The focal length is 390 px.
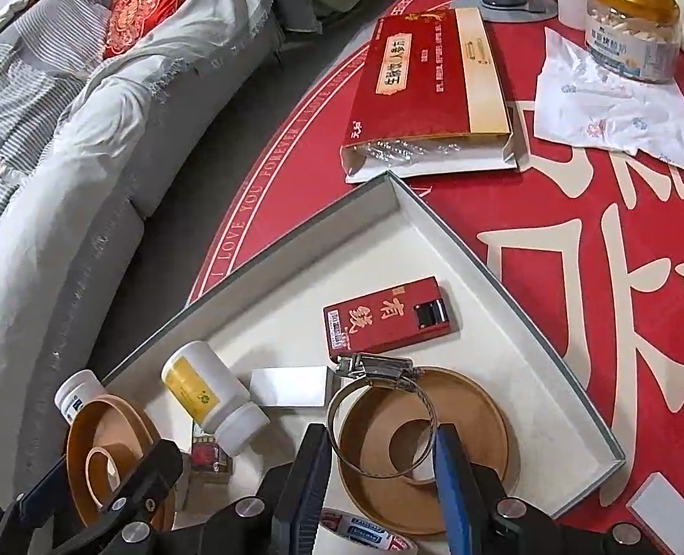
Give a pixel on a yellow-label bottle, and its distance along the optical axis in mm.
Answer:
[212, 402], 184 mm

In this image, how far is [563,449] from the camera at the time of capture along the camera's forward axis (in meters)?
0.152

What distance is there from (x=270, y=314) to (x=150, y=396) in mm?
117

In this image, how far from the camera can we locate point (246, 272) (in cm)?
24.0

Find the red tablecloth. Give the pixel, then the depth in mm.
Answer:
[597, 309], 181 mm

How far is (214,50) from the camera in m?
0.932

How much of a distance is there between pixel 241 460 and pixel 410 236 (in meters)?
0.172

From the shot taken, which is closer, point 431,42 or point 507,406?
point 507,406

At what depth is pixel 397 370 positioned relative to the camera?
171 millimetres

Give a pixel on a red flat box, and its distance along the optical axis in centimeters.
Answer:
[428,84], 29.4 centimeters

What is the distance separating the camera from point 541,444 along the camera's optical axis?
15.8 cm

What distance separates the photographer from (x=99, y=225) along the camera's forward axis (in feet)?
2.432

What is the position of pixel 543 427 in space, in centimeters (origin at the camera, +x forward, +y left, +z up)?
(16.1, -9.9, -7.2)

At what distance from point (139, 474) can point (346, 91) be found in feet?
1.223

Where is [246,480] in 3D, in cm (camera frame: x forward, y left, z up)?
(19.4, 5.8, -11.3)

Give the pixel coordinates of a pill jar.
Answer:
(634, 28)

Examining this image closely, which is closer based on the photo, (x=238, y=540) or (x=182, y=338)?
(x=238, y=540)

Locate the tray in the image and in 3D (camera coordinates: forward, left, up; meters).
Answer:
[428, 221], at (0.220, -0.050, 0.033)

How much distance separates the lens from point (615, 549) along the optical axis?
1.85 inches

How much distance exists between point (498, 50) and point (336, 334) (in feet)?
1.134

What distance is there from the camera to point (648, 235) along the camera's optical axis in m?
0.189

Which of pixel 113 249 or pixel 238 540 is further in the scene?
pixel 113 249

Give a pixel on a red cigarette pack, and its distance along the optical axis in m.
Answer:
[387,318], 0.207 m
